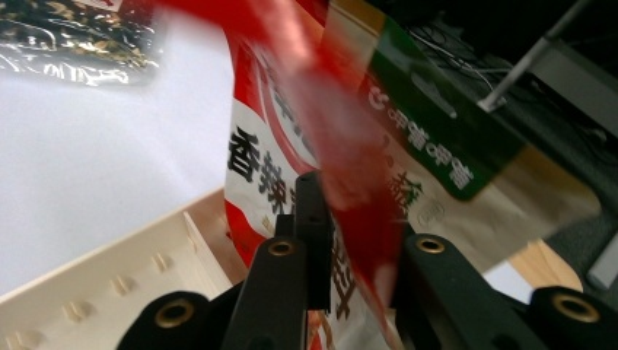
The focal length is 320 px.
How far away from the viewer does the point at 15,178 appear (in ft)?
0.75

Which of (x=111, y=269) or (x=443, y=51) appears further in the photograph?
(x=443, y=51)

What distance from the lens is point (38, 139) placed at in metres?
0.25

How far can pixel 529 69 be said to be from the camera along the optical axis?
131.9 centimetres

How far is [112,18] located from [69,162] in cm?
16.0

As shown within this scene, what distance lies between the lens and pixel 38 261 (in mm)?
204

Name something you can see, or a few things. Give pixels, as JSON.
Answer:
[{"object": "red packet", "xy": [321, 146]}]

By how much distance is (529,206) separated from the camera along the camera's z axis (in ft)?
0.37

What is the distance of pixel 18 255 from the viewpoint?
7.96 inches

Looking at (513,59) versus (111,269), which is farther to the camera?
(513,59)

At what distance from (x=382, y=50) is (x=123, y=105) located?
24.7 centimetres

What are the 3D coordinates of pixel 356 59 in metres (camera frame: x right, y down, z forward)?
(0.023, -0.055, 0.151)

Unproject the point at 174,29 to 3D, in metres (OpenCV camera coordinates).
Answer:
(-0.151, -0.163, 0.353)

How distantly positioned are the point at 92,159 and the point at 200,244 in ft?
0.42

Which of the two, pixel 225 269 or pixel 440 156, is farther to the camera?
pixel 225 269

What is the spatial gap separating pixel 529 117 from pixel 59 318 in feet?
6.27

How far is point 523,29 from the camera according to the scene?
64.10 inches

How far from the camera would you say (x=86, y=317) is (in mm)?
188
